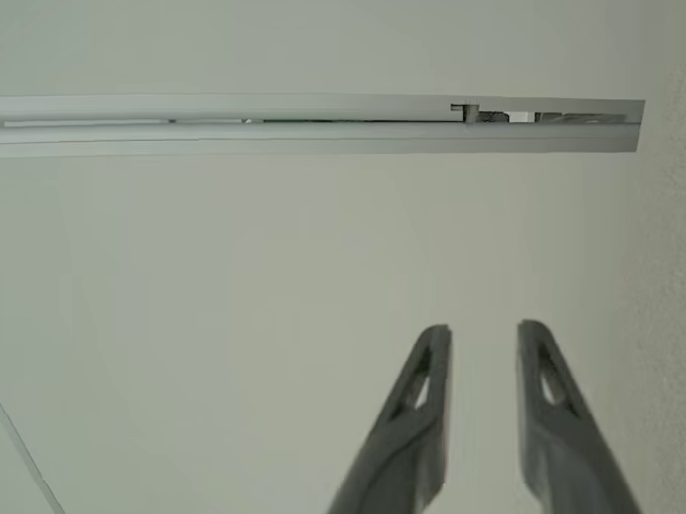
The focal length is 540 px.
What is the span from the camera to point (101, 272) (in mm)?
708

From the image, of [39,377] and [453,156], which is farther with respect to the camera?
[39,377]

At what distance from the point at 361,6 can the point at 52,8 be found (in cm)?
28.8

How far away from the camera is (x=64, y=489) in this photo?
0.91 m

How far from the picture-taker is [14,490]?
3.021 feet

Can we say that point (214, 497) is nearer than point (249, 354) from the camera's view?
No

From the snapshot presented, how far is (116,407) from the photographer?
0.82 m

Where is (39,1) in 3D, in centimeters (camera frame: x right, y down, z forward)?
(-28.0, -24.1, 56.9)

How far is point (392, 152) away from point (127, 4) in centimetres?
28.2

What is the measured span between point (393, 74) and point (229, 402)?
491 millimetres

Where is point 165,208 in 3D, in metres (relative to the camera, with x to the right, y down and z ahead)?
(-0.191, -0.053, 0.655)

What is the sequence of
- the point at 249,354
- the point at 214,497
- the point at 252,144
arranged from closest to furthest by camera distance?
the point at 252,144
the point at 249,354
the point at 214,497

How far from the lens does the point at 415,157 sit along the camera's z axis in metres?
0.58

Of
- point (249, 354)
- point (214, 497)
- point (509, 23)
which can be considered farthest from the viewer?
point (214, 497)

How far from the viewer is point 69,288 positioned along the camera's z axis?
2.386ft

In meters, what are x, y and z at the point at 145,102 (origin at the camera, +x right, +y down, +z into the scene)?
(-0.195, -0.157, 0.600)

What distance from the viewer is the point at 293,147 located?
0.60 meters

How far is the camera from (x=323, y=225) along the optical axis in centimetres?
63.0

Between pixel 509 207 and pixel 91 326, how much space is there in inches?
21.03

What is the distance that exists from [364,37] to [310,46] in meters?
0.05

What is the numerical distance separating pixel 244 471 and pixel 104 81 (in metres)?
0.56

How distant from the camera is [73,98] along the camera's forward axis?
606 millimetres
